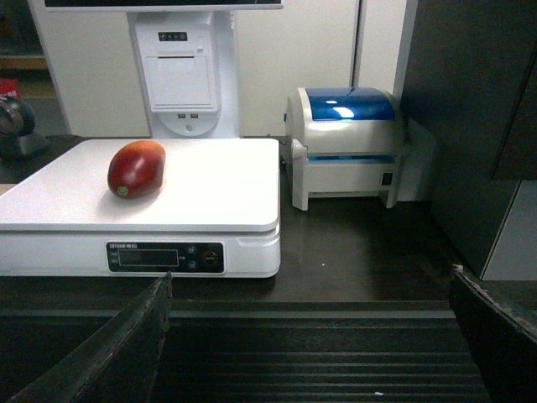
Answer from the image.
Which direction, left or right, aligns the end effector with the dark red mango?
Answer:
left
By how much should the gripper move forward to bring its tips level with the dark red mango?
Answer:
10.9 inches
